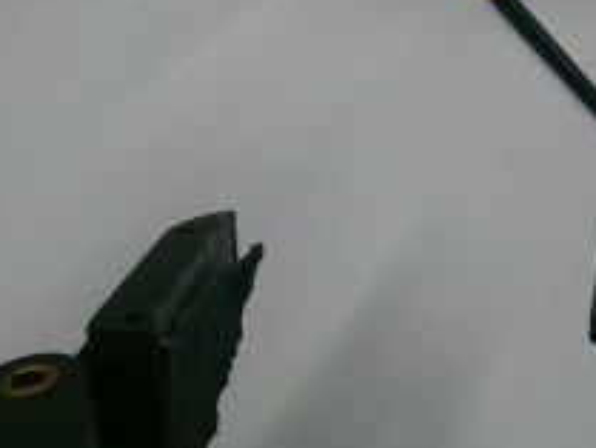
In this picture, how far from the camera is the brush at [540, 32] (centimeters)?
The brush at [540, 32] sits about 25.1 cm away.
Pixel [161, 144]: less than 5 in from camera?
No
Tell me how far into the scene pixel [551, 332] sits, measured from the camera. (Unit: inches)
Approximately 7.4 in.
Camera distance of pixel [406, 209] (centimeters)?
Around 21.0 cm.
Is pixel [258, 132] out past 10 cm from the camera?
Yes
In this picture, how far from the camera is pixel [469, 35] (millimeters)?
Close to 256 mm.
